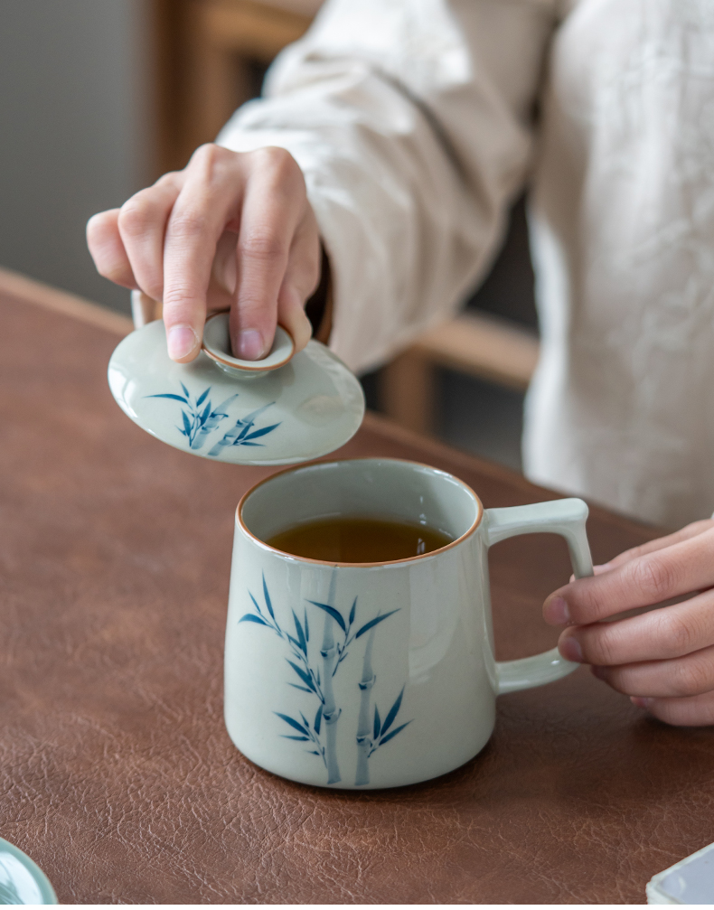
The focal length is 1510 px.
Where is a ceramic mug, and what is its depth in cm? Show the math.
Position in the image: (375, 628)
Opposite edges: (258, 762), (481, 505)
Size in the image = sqrt((481 - 258)^2 + (762 - 505)^2) = 340 px
Real size: about 11.4 cm
Depth = focal length * real size / size in the image = 1510 * 11.4 / 340 = 50.6 cm
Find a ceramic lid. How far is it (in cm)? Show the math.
Position in the image: (239, 397)
Opposite edges: (109, 379), (362, 415)
Size in the image = sqrt((362 - 109)^2 + (415 - 379)^2) = 256 px
Real size: about 8.7 cm
Depth = focal length * real size / size in the image = 1510 * 8.7 / 256 = 51.3 cm
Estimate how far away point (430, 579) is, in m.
0.49
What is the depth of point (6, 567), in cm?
63.7
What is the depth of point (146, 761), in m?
0.53
